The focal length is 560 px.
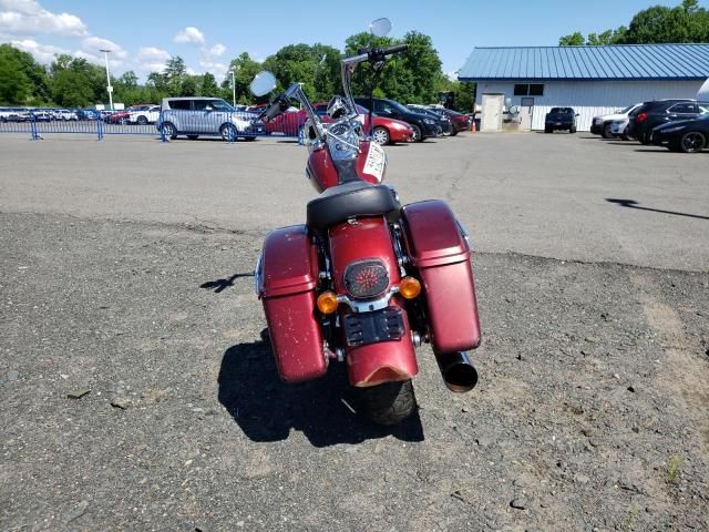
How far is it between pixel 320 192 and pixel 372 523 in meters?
2.08

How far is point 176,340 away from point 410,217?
2062 mm

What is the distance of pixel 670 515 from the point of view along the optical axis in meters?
2.23

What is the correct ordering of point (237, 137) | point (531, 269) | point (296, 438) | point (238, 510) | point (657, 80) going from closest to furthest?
1. point (238, 510)
2. point (296, 438)
3. point (531, 269)
4. point (237, 137)
5. point (657, 80)

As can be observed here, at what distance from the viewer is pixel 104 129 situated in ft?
102

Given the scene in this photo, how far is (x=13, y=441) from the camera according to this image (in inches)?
109

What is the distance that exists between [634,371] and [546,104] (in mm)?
40972

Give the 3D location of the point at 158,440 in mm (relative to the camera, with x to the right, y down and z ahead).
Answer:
(-971, 867, 2795)

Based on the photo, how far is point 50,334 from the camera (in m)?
4.00

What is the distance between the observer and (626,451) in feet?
8.65

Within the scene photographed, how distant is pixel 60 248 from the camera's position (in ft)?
20.0

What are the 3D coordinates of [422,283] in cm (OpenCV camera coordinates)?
(30, 8, 248)

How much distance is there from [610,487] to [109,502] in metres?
2.13

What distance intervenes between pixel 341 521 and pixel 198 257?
397 centimetres

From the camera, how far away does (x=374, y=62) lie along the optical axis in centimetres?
428

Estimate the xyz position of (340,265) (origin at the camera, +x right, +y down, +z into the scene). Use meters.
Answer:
(-0.06, 0.00, 2.46)

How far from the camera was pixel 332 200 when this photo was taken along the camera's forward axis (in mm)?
2479

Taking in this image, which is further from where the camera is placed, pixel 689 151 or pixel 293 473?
pixel 689 151

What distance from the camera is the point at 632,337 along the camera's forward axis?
3.83 m

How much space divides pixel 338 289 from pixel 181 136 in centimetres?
2561

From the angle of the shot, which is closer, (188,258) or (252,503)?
(252,503)

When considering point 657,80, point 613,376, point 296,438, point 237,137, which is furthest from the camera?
point 657,80

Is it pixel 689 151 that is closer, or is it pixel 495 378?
pixel 495 378
